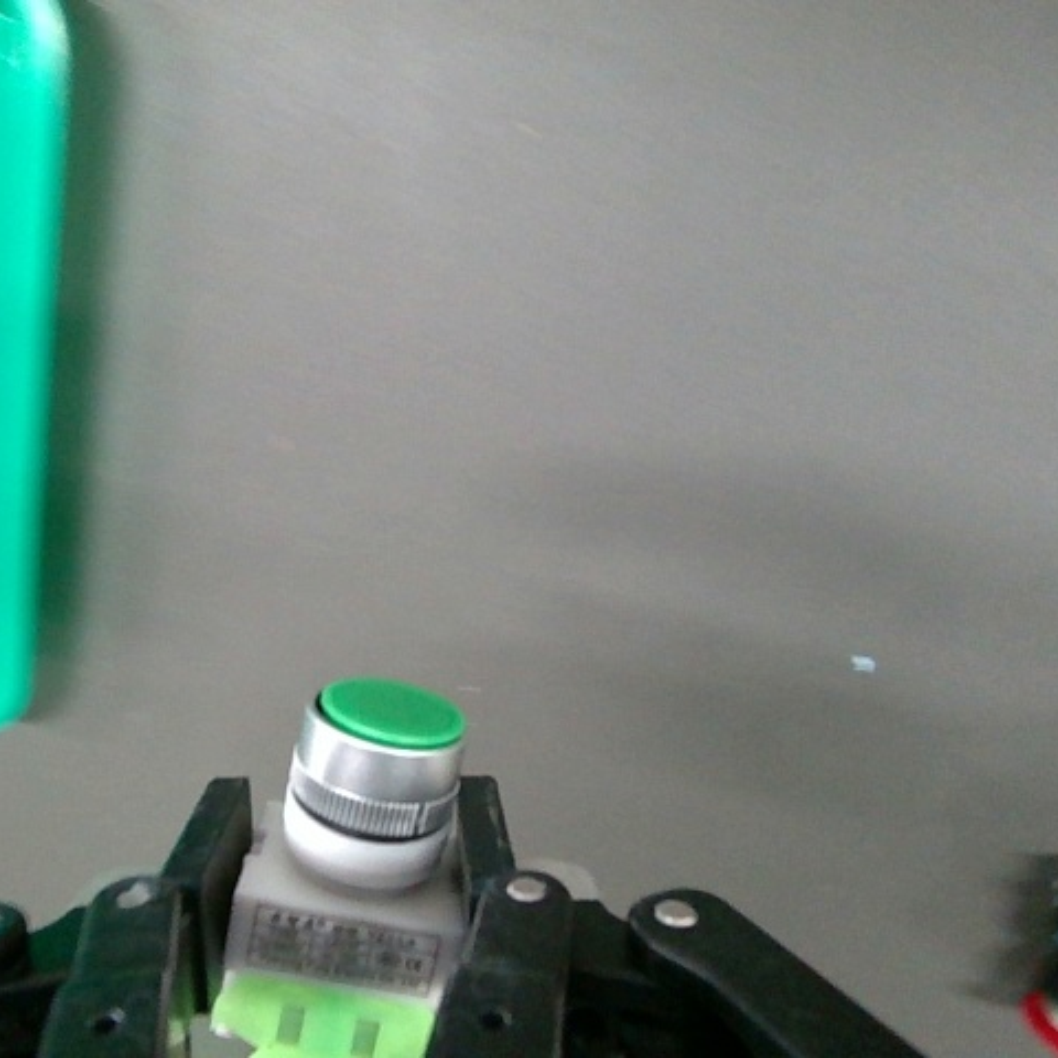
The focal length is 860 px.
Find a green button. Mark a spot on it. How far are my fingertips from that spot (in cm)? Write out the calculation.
Where the fingertips would meet: pixel (354, 861), depth ≈ 16.4 cm
Green button: pixel (380, 710), depth ≈ 14.0 cm
Forward = object depth - fingertip depth = 14.0 - 16.4 = -2.4 cm
Right of the fingertips ≈ 0.6 cm
Down from the fingertips ≈ -3.4 cm
Straight-line distance = √(forward² + right² + down²) = √((-2.4)² + 0.6² + (-3.4)²) = 4.2 cm
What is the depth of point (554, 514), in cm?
34.1
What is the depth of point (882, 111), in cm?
27.7
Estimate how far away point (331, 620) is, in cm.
37.7
